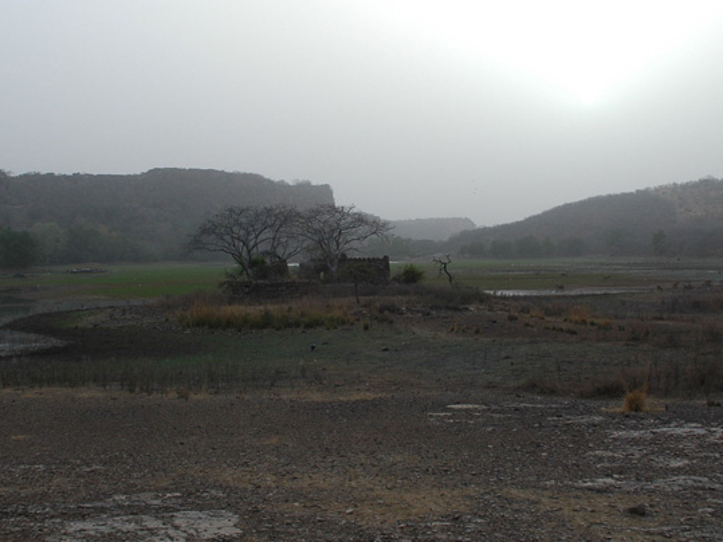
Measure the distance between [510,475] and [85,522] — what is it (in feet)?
15.2

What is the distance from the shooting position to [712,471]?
9220mm

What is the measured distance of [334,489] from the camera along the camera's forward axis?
28.2 feet

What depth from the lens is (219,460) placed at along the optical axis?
32.9ft

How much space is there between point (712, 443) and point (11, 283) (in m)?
74.3

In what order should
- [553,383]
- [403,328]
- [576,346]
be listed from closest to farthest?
1. [553,383]
2. [576,346]
3. [403,328]

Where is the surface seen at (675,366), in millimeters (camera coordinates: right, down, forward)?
(6599, 2023, 17027)

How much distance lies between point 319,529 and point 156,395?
381 inches

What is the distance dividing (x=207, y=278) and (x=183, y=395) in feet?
207

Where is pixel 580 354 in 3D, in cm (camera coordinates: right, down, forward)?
(599, 231, 2209)

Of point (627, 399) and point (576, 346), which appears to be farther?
point (576, 346)

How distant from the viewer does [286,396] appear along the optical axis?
15772mm

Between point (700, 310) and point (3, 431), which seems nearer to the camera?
point (3, 431)

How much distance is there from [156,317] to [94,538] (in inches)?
1315

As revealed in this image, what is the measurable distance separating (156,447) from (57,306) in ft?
137

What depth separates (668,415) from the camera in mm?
13039

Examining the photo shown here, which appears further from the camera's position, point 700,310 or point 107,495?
point 700,310

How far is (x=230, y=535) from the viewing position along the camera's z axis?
693 cm

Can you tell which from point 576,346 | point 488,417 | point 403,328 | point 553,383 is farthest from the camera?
point 403,328

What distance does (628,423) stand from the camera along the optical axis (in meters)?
12.4

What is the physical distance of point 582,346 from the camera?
2407cm

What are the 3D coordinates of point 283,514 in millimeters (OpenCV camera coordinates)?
(-749, 2329, 7607)

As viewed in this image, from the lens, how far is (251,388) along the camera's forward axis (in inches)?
667
